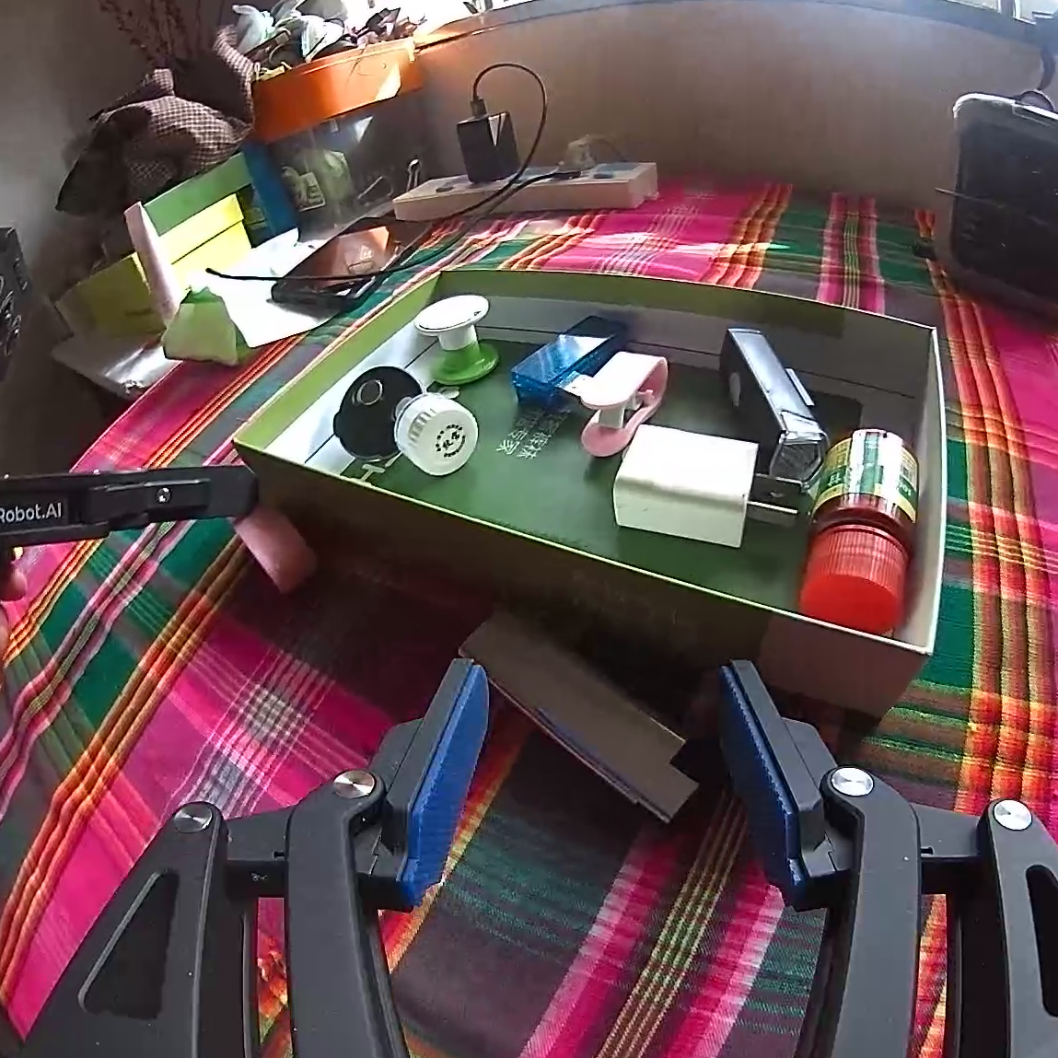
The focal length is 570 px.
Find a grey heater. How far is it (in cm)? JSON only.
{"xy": [1028, 198], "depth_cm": 21.4}
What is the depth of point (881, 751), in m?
0.124
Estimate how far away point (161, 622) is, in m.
0.183
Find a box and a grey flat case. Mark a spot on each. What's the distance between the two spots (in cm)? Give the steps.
Box: pixel (507, 549), depth: about 14.6 cm
Grey flat case: pixel (581, 715), depth: about 13.4 cm
Offset across the image: about 4.5 cm
Depth offset = 14.6 - 13.4 = 1.2 cm
Straight-line distance = sqrt(offset across the image^2 + depth offset^2) = sqrt(4.5^2 + 1.2^2) = 4.7 cm
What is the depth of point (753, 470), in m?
0.182
